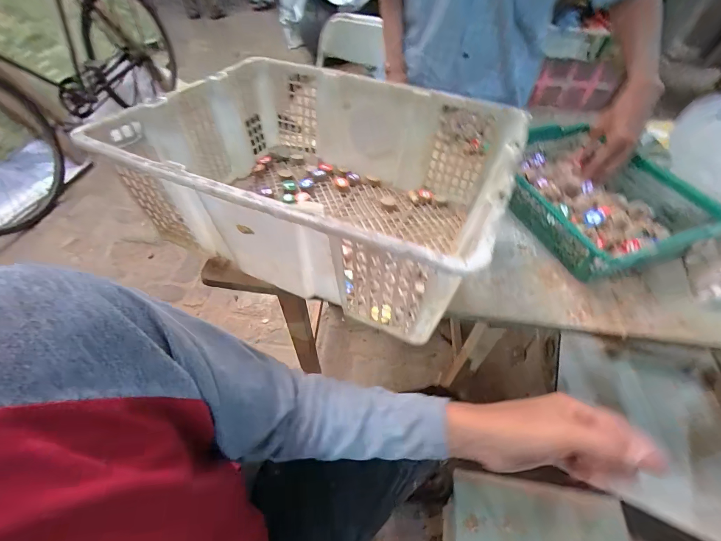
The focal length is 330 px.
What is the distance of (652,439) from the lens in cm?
82.1

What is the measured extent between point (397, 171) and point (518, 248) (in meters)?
0.256

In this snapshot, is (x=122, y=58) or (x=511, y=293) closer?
(x=511, y=293)

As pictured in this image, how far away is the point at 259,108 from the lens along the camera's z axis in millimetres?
669

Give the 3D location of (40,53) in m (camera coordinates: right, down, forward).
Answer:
(-1.502, -1.021, 1.566)

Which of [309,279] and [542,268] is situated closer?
[309,279]

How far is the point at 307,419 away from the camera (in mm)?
360

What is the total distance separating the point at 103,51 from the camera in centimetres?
205.8

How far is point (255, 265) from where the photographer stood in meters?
0.422

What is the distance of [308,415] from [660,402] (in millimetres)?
986

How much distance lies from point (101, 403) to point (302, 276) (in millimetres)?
249

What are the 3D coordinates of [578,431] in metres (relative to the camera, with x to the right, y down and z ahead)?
(0.185, 0.136, 0.282)

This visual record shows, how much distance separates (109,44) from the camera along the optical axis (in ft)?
6.638

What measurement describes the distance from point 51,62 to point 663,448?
9.119 ft

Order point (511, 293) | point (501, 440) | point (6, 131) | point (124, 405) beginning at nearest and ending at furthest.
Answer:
1. point (124, 405)
2. point (501, 440)
3. point (511, 293)
4. point (6, 131)

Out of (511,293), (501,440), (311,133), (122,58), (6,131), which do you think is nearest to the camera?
(501,440)

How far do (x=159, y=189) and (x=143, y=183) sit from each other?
2.7cm

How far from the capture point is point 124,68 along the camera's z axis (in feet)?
6.905

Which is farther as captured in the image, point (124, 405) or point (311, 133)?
point (311, 133)

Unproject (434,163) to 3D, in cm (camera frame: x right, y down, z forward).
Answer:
(12.6, -18.0, 56.4)

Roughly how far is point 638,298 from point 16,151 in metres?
2.383

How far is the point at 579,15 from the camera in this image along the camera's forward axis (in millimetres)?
1784

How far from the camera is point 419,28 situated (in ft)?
2.167
